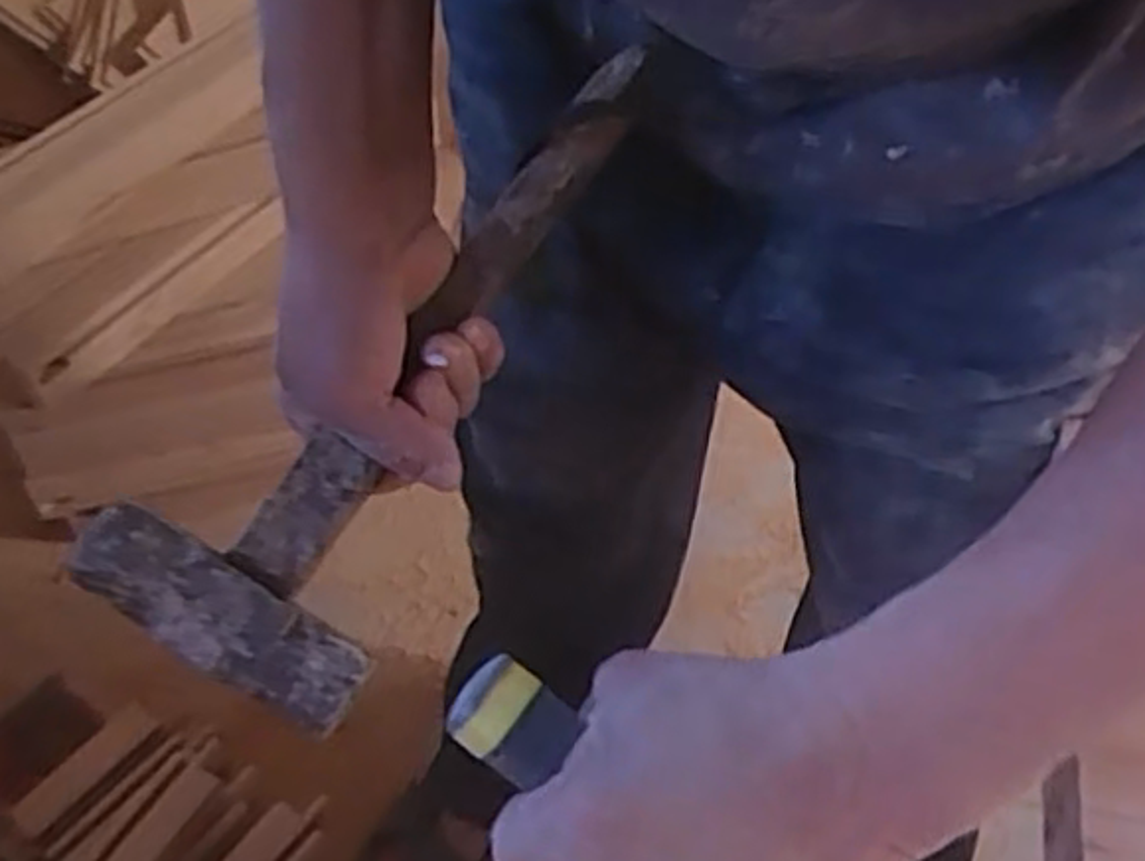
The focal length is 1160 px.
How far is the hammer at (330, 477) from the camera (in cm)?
49.4
